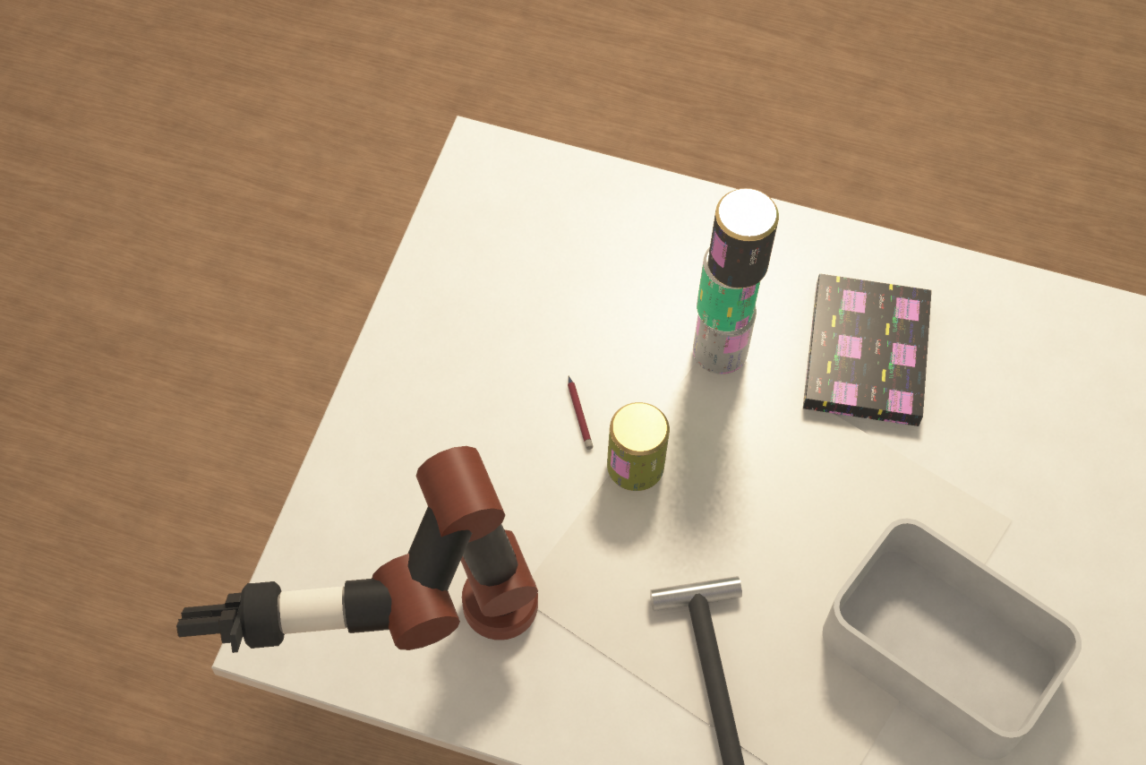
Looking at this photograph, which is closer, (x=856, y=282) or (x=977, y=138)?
(x=856, y=282)

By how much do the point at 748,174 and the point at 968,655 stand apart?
1.708m

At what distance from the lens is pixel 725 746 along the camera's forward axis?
6.090ft

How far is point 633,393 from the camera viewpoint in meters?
2.111

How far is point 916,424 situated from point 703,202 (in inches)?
17.46

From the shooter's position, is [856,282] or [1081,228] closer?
[856,282]

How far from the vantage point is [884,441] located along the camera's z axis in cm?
208.2

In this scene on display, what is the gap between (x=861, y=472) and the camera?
2058 mm

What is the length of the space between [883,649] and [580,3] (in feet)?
7.257

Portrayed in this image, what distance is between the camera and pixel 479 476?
5.360ft

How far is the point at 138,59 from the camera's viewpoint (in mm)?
3583

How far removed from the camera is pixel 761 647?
76.40 inches

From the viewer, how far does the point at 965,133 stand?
11.531ft

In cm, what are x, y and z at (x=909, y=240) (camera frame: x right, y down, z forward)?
(47.1, -19.9, 223.7)

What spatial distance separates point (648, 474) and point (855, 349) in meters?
0.341

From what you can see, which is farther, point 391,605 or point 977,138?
point 977,138

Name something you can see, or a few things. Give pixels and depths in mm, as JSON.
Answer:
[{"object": "bin", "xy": [951, 639], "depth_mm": 1946}, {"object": "box", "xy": [868, 349], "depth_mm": 2114}]

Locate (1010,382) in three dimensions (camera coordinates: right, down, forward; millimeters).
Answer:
(584, -1, 2128)
